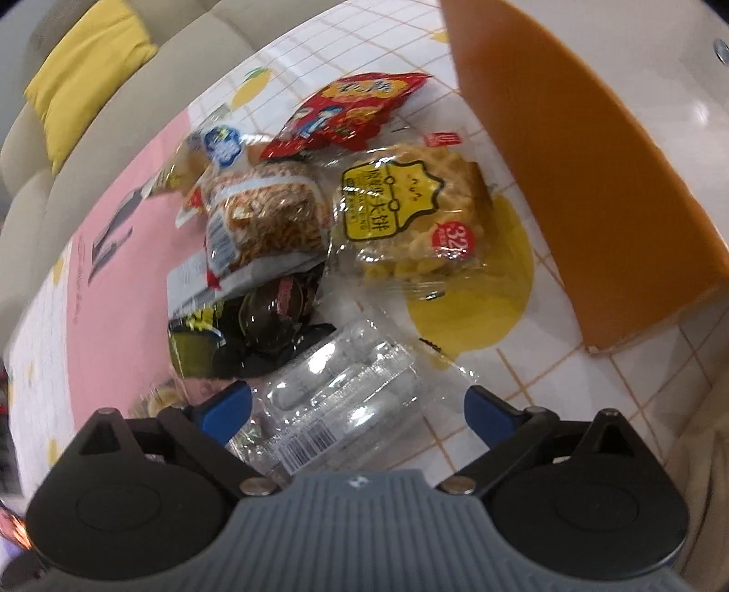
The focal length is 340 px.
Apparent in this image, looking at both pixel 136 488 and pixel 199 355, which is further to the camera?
pixel 199 355

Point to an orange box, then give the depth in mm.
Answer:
[569, 159], 100 mm

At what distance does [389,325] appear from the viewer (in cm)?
18.3

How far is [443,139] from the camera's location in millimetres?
177

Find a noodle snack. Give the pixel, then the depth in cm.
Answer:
[269,213], 16.9 cm

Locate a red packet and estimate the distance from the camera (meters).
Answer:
(351, 109), 0.203 meters

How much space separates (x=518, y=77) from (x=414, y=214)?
8.5 centimetres

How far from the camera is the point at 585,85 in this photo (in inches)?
2.58

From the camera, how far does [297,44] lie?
32.5 cm

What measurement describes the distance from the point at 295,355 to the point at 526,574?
0.16 meters

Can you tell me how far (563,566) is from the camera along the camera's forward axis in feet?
0.11

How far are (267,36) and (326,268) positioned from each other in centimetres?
45.6

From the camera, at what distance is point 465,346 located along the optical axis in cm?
16.6

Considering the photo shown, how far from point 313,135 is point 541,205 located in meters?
0.15

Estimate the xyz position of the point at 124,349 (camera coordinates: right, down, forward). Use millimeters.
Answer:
(-222, 41, 264)

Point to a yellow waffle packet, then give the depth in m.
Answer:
[410, 218], 0.164 m

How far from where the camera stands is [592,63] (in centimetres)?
6.0

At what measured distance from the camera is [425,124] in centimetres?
21.5

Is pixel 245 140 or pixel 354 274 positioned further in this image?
pixel 245 140

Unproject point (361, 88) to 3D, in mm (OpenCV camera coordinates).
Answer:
(1, -162, 216)

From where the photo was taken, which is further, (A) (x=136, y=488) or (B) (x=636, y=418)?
(B) (x=636, y=418)
